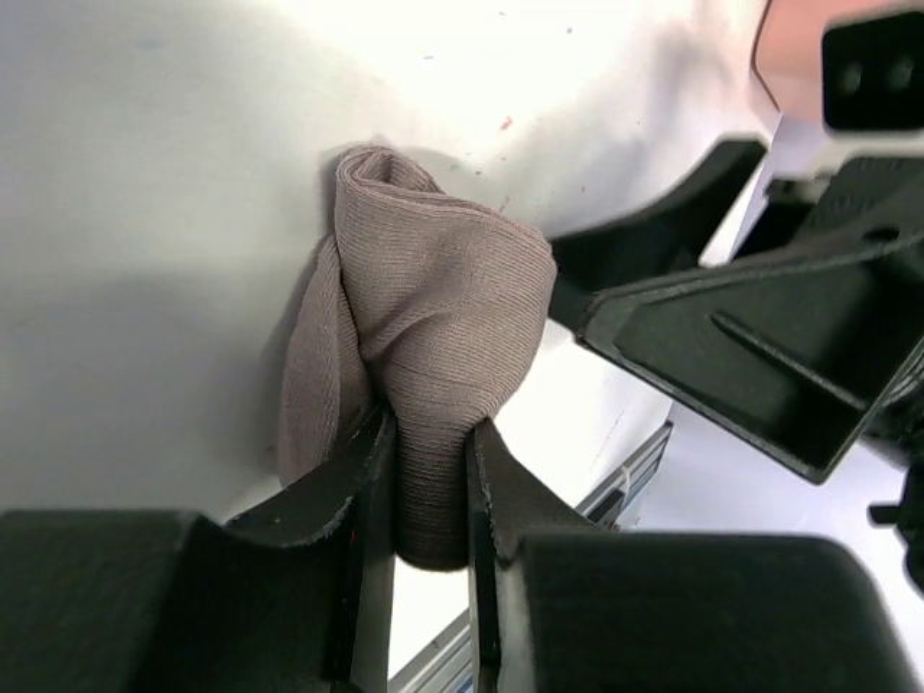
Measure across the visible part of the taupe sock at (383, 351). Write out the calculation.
Real size ~ 5.3 cm
Opposite edges: (297, 328), (515, 388)
Size in pixels = sqrt((515 - 297)**2 + (388 - 328)**2) = 226 px
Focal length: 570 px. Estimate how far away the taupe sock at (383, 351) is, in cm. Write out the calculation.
Distance = focal length * real size / size in pixels = 570 * 5.3 / 226 = 13.4 cm
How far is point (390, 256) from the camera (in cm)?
12.7
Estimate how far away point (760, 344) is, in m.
0.149
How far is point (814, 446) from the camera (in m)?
0.155
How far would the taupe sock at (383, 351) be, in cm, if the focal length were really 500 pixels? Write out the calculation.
Distance = focal length * real size / size in pixels = 500 * 5.3 / 226 = 11.7 cm
